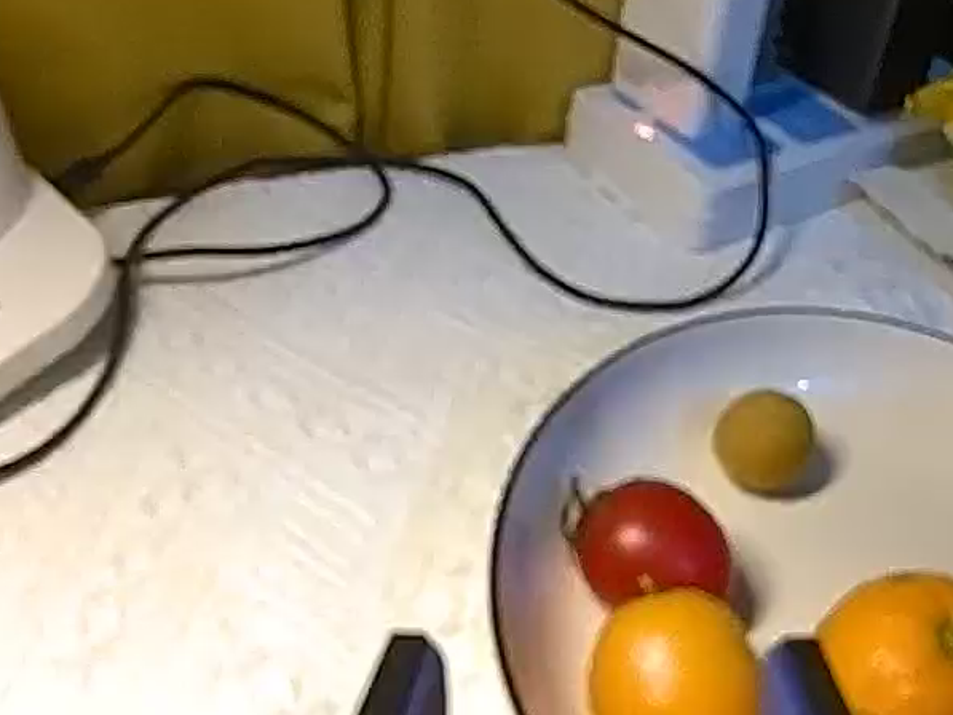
The white plate at (923,383) lies, in relation to the small green-brown fruit at (763,439), on the right side of it in the image.
The direction the red tomato at (652,538) must move sideways to be horizontally centred in the image is left.
The way the white plate at (923,383) must go, vertically in the frame, to land at the red tomato at (652,538) is down.
